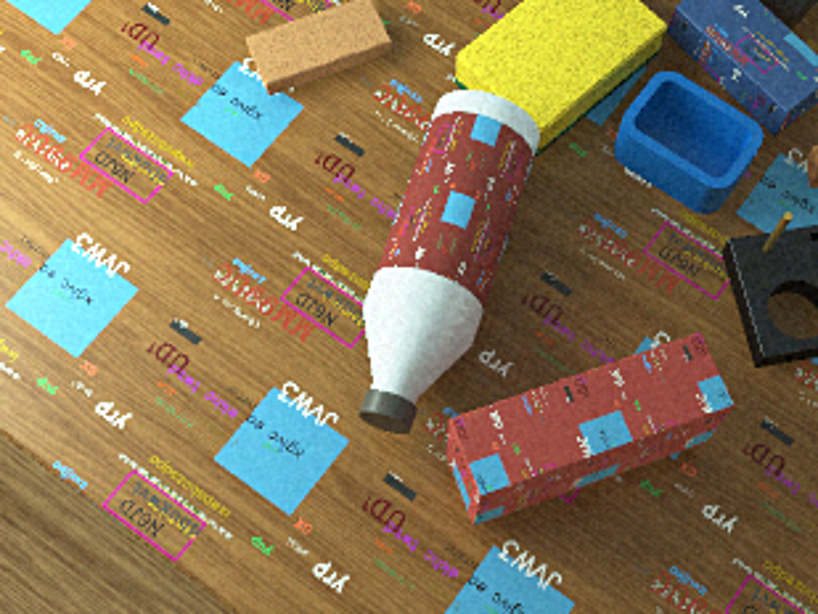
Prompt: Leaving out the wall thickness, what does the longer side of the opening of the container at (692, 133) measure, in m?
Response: 0.065 meters

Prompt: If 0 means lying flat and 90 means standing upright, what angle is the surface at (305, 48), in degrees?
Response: 0 degrees

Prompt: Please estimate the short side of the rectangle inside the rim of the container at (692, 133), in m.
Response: 0.042 meters

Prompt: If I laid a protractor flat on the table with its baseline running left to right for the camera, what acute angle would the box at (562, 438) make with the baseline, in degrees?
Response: 20 degrees

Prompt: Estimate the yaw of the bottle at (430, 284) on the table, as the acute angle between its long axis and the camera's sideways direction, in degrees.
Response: 72 degrees

